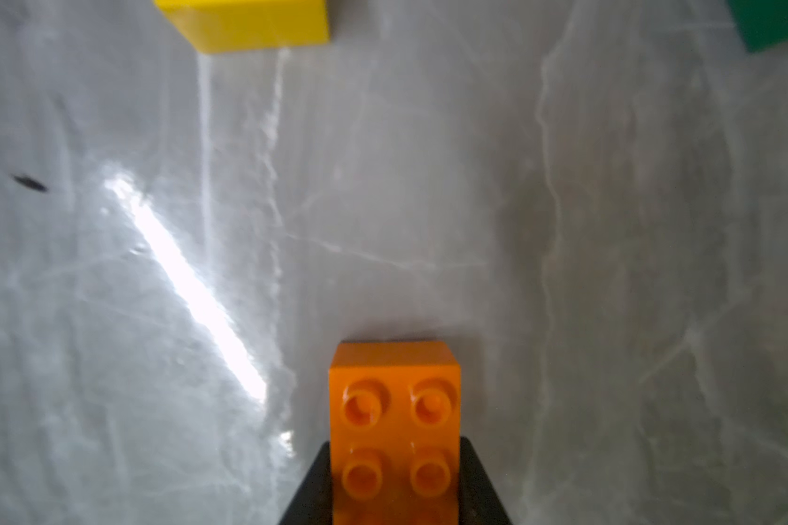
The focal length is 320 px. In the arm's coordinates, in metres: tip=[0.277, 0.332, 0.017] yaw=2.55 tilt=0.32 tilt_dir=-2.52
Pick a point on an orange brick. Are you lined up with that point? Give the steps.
Orange brick: at (394, 391)
Where the gripper would land: (382, 461)
Gap right in the image ~ 0.001 m
Gap up in the image ~ 0.029 m
Image right, in the arm's axes = (cos(yaw), sin(yaw)) = (cos(2.55), sin(2.55)) = (-0.830, 0.558)
Image up, in the arm's axes = (-sin(yaw), cos(yaw)) = (-0.558, -0.830)
Move = gap right * image right + gap up * image up = 0.001 * (-0.830, 0.558) + 0.029 * (-0.558, -0.830) = (-0.017, -0.024) m
New position = tip + move = (0.277, 0.332) + (-0.017, -0.024) = (0.260, 0.308) m
Length of the move = sqrt((-0.017)**2 + (-0.024)**2) = 0.029 m
Lined up (within 0.02 m)? 0.029 >= 0.02, so no
